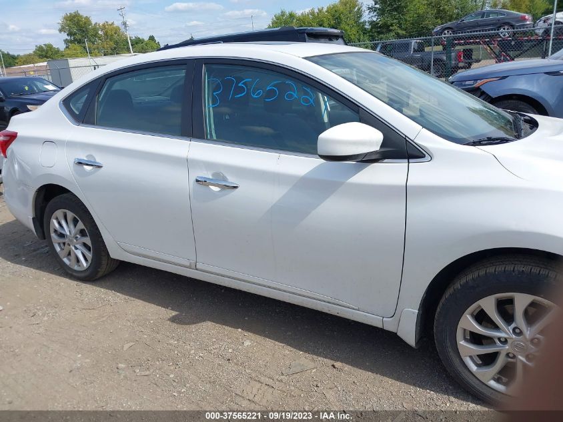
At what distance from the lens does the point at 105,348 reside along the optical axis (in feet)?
10.4

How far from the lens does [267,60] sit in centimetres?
297

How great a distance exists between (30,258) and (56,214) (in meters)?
0.99

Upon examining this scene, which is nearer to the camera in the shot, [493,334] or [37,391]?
[493,334]

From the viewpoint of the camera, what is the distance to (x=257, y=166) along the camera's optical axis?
2.85 meters

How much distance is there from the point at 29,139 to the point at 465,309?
351 centimetres

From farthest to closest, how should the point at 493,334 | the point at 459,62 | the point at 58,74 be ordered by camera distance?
1. the point at 58,74
2. the point at 459,62
3. the point at 493,334

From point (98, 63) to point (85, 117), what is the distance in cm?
3918

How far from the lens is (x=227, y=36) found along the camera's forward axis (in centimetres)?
644

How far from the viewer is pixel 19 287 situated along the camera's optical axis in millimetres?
4064

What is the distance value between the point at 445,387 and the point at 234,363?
1209mm

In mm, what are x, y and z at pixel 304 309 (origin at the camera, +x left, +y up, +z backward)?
(-165, -708, -3494)

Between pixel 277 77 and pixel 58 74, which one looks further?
pixel 58 74

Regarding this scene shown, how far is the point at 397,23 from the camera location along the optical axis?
3706cm

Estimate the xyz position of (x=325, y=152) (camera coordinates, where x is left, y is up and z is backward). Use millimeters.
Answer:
(-220, 291, -2416)

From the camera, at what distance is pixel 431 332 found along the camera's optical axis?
309 centimetres

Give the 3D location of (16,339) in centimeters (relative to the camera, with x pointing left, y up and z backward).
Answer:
(180, -88, -332)

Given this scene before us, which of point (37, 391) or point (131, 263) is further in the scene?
point (131, 263)

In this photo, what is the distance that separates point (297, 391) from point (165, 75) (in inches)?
88.5

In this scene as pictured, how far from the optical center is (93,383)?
2.82 m

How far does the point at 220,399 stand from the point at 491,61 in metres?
13.7

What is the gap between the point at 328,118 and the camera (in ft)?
9.09

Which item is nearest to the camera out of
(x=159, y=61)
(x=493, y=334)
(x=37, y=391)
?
(x=493, y=334)
